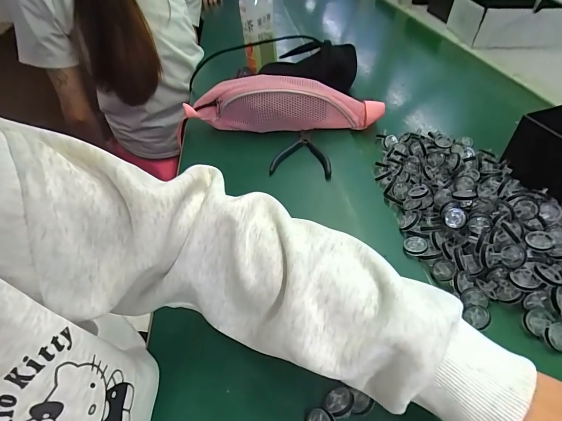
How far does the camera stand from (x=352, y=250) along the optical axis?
0.246 m

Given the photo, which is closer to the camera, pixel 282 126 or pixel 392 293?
pixel 392 293

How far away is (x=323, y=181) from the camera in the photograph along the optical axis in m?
0.573

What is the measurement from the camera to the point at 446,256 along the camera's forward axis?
360mm

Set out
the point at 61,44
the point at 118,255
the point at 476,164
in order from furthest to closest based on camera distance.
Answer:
1. the point at 61,44
2. the point at 476,164
3. the point at 118,255

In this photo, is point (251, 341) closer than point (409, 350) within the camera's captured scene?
No

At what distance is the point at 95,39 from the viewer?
663mm

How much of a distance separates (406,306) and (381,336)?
0.080 feet

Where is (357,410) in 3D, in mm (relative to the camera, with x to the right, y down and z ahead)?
(61, 159, 253)

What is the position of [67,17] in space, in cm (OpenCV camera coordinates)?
(-42.8, -38.8, 63.9)

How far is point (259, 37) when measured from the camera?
24.55 inches

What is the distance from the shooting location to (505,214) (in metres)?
0.354

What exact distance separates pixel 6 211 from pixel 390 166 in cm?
42.4

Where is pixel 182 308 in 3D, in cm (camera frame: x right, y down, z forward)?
(-9.7, 9.6, 31.2)

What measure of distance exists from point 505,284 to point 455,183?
13.1 centimetres

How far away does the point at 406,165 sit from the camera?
45.4 centimetres

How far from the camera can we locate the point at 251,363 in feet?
0.956

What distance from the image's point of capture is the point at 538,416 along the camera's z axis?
0.172 metres

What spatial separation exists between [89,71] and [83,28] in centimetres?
9.1

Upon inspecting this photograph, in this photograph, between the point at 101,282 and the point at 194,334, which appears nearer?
the point at 101,282

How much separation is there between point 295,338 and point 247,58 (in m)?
0.600

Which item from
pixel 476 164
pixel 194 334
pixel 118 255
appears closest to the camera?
pixel 118 255

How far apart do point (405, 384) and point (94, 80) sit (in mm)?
838
